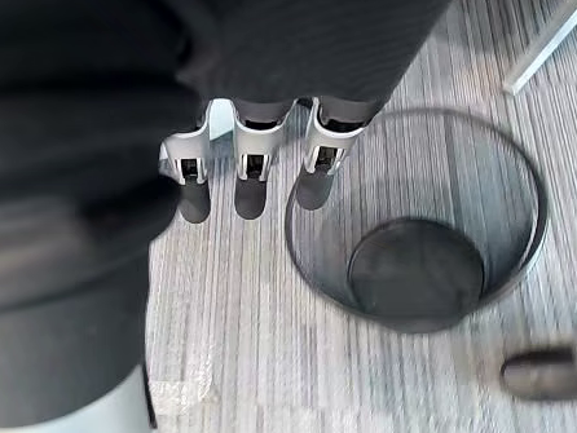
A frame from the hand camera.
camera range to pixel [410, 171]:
64.3 cm.
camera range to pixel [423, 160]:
64.3 cm.
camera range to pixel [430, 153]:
64.4 cm.
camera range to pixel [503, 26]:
66.8 cm.
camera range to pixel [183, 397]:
65.2 cm.
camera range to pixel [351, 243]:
63.6 cm.
